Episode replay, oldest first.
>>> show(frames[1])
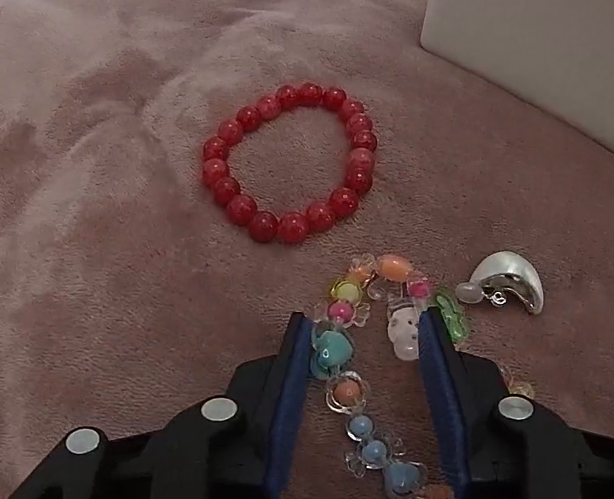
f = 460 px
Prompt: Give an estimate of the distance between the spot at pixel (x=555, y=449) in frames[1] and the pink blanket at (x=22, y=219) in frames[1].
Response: 168 mm

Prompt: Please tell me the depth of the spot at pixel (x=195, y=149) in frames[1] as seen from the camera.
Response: 166 mm

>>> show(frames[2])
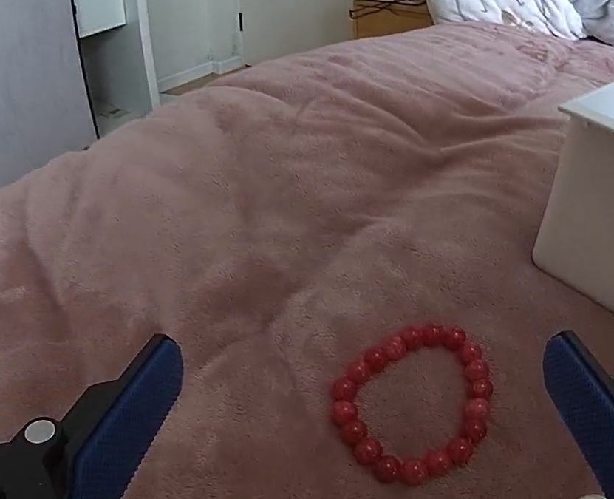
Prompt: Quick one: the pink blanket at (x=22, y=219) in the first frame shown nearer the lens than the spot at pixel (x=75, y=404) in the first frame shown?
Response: nope

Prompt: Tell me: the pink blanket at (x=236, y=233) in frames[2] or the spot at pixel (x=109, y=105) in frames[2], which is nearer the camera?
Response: the pink blanket at (x=236, y=233) in frames[2]

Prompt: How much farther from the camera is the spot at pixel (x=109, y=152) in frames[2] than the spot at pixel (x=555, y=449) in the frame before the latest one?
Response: 233 mm

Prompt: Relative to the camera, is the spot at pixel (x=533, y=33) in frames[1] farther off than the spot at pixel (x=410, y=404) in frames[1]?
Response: yep

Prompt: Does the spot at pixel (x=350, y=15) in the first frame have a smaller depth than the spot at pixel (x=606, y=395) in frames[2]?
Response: nope

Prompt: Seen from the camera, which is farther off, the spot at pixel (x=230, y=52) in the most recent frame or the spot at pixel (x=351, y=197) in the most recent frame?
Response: the spot at pixel (x=230, y=52) in the most recent frame

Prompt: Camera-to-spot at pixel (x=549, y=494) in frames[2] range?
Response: 135 mm

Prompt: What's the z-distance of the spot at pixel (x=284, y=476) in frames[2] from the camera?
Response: 147 mm

